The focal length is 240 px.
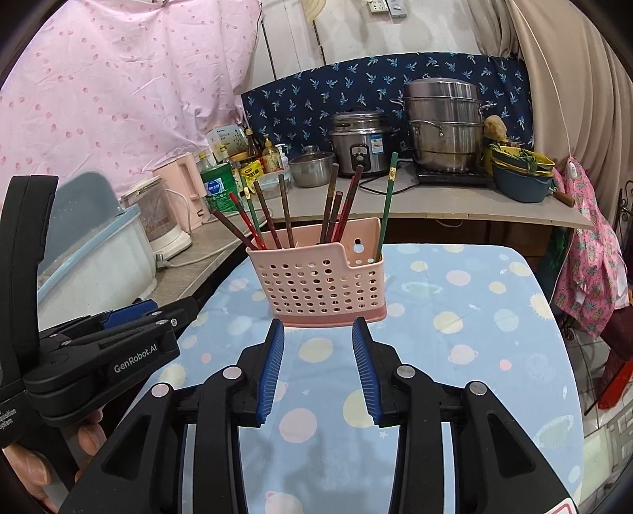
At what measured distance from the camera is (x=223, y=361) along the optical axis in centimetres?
35.4

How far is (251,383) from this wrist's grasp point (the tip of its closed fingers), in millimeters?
59

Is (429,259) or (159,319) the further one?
(429,259)

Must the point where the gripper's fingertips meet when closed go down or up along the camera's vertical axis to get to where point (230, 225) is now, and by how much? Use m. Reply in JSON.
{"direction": "up", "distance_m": 0.088}

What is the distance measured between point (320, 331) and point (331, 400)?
0.121 meters

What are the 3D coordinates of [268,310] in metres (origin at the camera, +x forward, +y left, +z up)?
(0.438, 0.090, -0.083)

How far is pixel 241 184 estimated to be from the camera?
999 millimetres

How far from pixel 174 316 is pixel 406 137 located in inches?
45.91

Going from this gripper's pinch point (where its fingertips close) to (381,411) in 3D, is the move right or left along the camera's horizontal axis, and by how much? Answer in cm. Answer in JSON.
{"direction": "right", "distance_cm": 1.8}

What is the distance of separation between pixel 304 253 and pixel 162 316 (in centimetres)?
21.2

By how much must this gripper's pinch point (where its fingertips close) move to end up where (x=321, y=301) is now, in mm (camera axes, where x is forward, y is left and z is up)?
(226, -3, -15)

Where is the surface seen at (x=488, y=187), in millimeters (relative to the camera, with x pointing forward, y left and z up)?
(667, -589, 271)

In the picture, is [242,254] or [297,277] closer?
[297,277]

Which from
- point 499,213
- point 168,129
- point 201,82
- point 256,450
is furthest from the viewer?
point 201,82

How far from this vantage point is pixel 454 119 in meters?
0.564

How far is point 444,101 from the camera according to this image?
21.37 inches

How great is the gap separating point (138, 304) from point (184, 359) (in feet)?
0.822

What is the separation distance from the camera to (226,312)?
455 mm

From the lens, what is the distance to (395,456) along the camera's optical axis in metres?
0.194

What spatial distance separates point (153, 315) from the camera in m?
0.112

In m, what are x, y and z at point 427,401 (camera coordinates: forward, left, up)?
(0.061, -0.033, -0.041)

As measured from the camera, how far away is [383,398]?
6.8 cm

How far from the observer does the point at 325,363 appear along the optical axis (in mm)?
321

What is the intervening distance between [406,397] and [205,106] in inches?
48.47

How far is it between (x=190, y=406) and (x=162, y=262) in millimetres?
574

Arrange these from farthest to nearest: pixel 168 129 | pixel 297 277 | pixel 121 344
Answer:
pixel 168 129, pixel 297 277, pixel 121 344

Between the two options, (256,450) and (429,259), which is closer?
(256,450)
